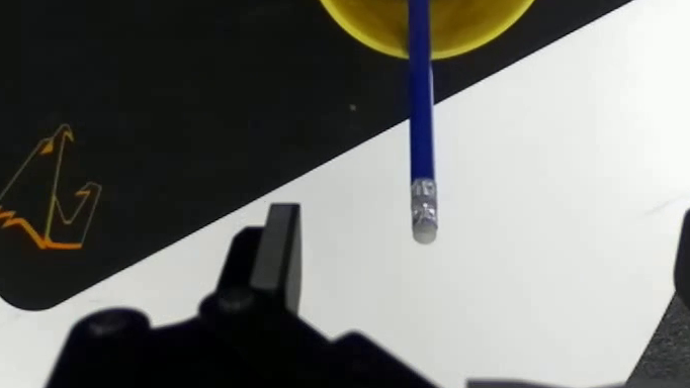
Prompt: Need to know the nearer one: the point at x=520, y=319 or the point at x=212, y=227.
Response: the point at x=212, y=227

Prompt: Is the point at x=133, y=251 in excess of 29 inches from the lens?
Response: no

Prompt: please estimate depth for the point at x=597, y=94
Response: 13.7 inches

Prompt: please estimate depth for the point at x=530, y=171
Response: 14.3 inches

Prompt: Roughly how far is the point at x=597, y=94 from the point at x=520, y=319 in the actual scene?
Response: 5.5 inches

